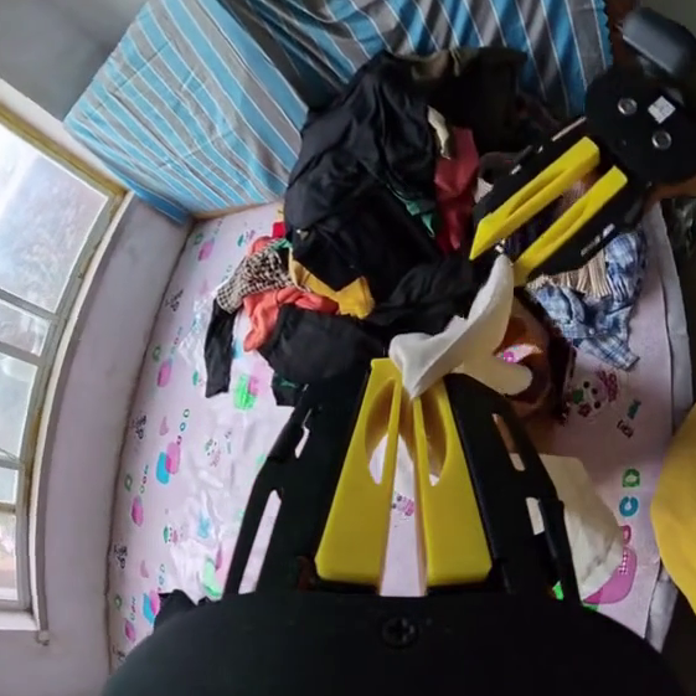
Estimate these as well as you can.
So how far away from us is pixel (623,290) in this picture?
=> 61.7 cm.
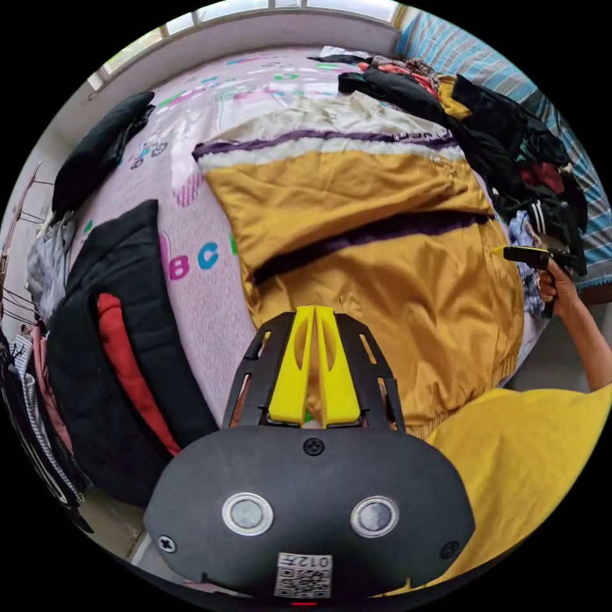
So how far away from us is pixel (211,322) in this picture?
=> 26.9 cm.
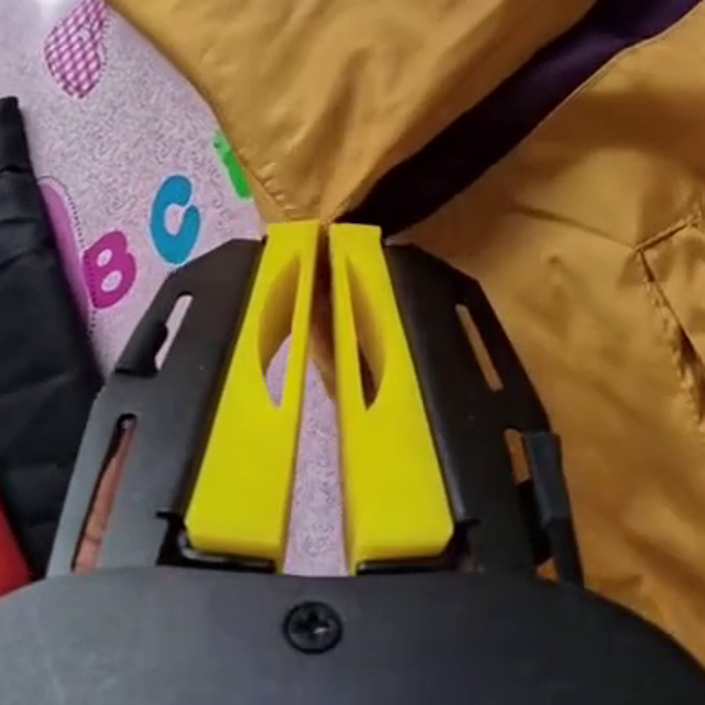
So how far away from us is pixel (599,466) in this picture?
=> 19.7 cm.
